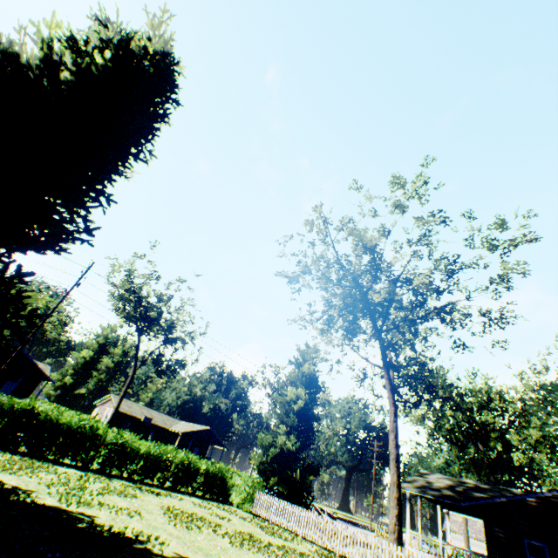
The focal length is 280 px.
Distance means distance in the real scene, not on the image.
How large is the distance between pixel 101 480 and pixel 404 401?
19690mm

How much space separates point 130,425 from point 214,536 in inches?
1777

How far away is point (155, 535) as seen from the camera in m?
8.57

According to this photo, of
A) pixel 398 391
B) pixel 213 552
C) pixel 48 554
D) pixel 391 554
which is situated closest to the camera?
pixel 48 554

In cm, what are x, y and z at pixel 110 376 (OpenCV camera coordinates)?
(-4717, 2718, 7800)

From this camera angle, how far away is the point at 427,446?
4319 cm

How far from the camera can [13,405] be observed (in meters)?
14.1

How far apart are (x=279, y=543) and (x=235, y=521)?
3.11 meters

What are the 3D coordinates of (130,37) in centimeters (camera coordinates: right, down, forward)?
(-673, -1092, 1263)

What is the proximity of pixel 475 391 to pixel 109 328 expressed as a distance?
8353 cm

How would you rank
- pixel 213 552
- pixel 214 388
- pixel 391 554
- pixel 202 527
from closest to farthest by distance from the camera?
1. pixel 213 552
2. pixel 202 527
3. pixel 391 554
4. pixel 214 388

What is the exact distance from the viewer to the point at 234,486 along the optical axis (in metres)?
21.3

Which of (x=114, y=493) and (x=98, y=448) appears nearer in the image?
(x=114, y=493)

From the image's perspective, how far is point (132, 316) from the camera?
3831 centimetres

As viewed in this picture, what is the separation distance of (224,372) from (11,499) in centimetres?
7091

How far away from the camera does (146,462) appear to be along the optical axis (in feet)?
59.7

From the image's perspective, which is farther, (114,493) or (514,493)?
(514,493)

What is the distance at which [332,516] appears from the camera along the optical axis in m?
31.6

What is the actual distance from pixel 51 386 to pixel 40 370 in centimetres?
4523

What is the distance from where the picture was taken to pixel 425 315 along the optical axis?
19.1 m

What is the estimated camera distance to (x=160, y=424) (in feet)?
163

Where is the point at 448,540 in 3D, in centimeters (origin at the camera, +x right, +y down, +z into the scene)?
(1588, 2445, 2612)

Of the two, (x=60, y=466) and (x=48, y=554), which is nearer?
(x=48, y=554)
